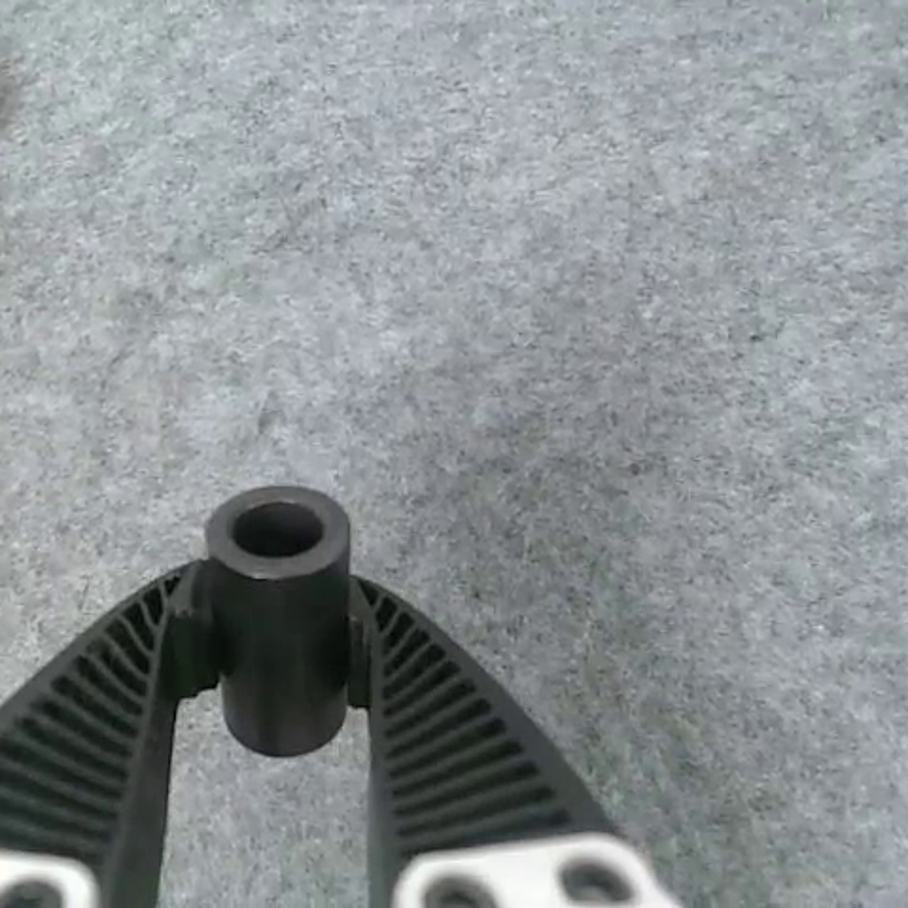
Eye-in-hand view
(1) Find the true width of the black sleeve at pixel 279,663.
Options: 0.20 m | 0.04 m | 0.09 m | 0.02 m
Solution: 0.02 m
(2) Give me a length estimate for the black sleeve at pixel 279,663.
Options: 0.07 m | 0.04 m
Solution: 0.04 m
